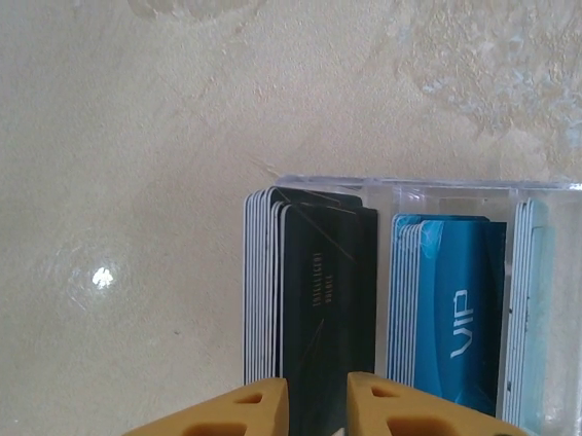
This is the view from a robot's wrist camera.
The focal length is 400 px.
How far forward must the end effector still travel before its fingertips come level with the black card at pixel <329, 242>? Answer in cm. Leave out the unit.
3.0
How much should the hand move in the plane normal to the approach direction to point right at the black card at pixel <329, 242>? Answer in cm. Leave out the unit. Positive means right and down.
(0.4, -2.4)
